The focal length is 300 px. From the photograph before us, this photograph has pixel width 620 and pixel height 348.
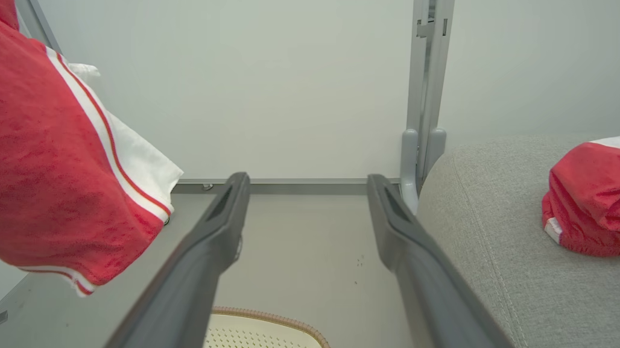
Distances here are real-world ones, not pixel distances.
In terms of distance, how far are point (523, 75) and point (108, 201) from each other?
0.82m

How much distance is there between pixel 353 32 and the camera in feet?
2.20

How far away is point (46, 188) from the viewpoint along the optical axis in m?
0.16

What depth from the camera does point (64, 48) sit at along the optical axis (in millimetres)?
777

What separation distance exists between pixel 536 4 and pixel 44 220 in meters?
0.84

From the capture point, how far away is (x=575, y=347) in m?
0.24

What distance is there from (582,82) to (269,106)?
2.435ft

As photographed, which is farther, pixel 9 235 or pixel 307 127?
pixel 307 127

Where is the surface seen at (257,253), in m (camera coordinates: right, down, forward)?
(-0.142, 0.214, 0.803)

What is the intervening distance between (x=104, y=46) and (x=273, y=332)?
83.9cm

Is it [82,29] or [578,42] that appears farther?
[82,29]

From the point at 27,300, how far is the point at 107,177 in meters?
0.90

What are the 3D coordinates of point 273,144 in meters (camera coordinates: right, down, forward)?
(-0.108, -0.089, 0.874)

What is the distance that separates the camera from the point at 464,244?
0.38 metres

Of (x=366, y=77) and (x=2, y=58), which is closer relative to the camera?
(x=2, y=58)

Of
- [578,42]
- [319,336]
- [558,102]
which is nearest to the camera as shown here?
[319,336]

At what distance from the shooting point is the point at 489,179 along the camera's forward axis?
421 millimetres

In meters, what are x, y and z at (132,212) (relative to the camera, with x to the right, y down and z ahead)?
(-0.128, 0.028, 0.210)

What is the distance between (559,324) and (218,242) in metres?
0.31

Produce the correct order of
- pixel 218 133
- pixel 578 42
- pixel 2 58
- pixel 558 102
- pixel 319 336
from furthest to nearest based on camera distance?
pixel 218 133 > pixel 558 102 > pixel 578 42 > pixel 319 336 > pixel 2 58

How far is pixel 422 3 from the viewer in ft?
2.04

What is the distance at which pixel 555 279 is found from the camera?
286mm

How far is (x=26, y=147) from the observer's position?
154mm
